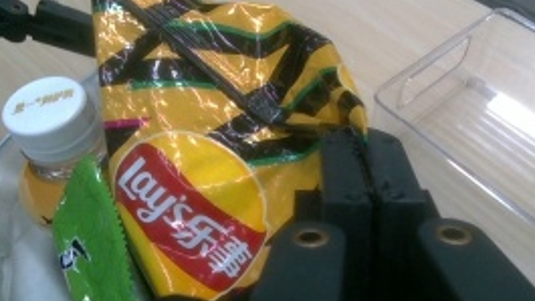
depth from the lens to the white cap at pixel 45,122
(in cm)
15.5 cm.
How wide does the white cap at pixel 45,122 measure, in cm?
2.9 cm.
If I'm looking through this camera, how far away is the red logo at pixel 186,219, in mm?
134 mm.
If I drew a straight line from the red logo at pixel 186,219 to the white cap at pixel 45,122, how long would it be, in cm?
6.8 cm.
